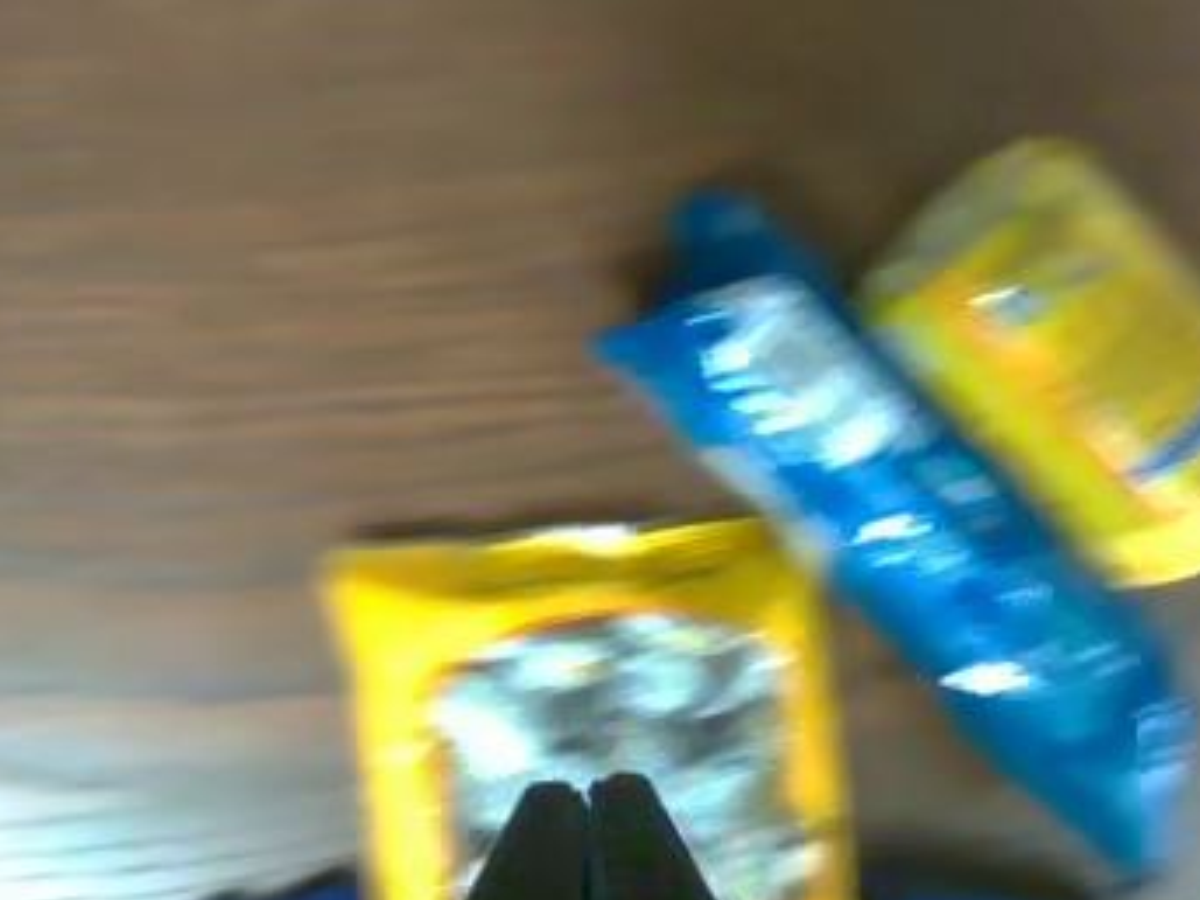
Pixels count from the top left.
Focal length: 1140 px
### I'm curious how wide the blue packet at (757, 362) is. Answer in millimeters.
Looks like 43 mm.

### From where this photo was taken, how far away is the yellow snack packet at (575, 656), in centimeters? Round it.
It's roughly 24 cm from the lens.

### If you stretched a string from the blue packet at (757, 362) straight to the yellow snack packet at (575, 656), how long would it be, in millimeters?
Best guess: 73 mm.

